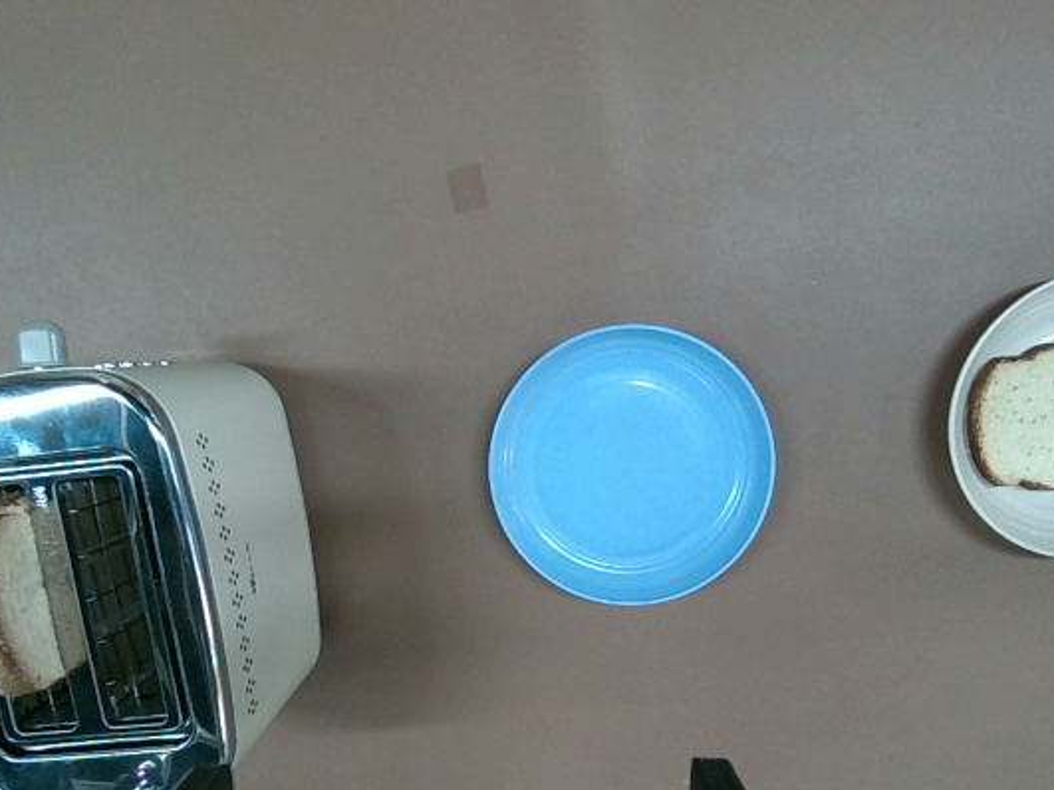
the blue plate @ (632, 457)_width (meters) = 0.201
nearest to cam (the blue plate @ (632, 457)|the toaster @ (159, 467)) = toaster
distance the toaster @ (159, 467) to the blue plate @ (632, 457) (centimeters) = 31.0
